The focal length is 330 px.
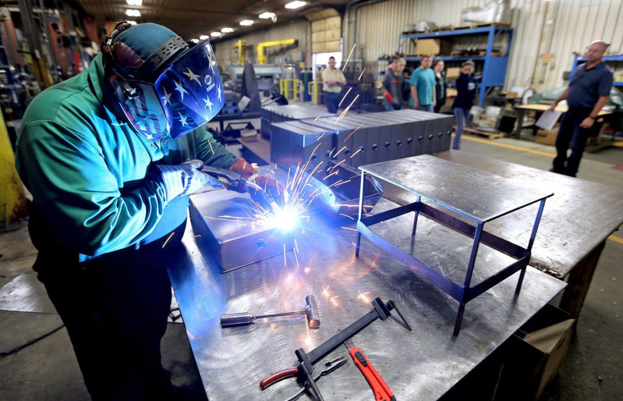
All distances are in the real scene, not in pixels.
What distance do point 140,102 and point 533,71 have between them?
28.9 feet

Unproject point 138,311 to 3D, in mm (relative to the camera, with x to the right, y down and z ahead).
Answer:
(-703, 451, 1340)

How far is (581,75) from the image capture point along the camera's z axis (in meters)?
4.26

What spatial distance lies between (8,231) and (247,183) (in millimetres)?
3459

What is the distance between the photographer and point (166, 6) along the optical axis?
11945 mm

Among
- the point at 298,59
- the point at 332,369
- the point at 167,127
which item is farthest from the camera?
the point at 298,59

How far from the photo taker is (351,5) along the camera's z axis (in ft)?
37.2

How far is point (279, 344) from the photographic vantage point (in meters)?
1.01

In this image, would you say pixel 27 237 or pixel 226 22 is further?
pixel 226 22

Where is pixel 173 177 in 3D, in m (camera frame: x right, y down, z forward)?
(-0.50, -0.08, 1.20)

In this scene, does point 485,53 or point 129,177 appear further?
point 485,53

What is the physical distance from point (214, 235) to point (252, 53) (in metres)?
20.2

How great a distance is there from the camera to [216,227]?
1340 millimetres

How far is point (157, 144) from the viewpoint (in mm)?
1257

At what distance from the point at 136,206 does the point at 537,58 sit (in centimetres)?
887

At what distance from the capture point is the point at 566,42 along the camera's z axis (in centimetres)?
675

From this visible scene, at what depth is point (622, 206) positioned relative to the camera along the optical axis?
194 cm

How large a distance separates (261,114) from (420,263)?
10.7 ft

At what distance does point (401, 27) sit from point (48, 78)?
29.4 ft

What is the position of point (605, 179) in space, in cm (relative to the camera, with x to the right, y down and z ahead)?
(405, -29, 455)

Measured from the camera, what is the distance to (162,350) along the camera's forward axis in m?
2.10

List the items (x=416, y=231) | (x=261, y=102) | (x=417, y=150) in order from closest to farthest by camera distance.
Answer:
(x=416, y=231)
(x=417, y=150)
(x=261, y=102)
